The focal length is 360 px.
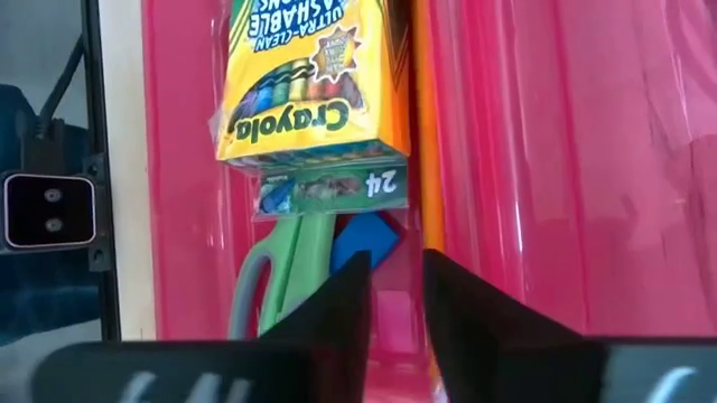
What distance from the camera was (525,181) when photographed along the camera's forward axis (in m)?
0.12

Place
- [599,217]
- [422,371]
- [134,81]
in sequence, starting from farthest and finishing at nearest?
[134,81] > [422,371] > [599,217]

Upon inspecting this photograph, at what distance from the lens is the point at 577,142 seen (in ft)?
0.39

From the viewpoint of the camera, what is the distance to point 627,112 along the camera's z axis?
0.11 metres

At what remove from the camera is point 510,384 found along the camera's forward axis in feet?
0.18

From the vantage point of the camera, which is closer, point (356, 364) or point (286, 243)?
point (356, 364)

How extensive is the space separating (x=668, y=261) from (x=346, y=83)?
112mm

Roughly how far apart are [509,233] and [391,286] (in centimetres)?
4.9

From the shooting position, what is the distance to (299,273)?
140 mm

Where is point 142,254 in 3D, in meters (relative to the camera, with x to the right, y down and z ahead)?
(-0.136, 0.033, 0.220)

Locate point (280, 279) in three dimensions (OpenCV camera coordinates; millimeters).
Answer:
(-33, 30, 141)

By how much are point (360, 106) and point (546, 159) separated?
0.215ft

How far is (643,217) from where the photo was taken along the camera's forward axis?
4.36 inches

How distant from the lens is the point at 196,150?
180 millimetres

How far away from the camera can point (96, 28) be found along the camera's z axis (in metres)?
0.24

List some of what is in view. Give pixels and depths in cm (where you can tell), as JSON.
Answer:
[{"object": "thin orange pencil", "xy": [426, 168]}, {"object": "yellow-green cardboard crayon box", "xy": [312, 83], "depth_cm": 11.8}, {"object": "small blue eraser", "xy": [366, 240], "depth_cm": 14.0}]

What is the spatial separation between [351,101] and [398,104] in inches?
0.69

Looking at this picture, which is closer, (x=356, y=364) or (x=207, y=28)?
(x=356, y=364)
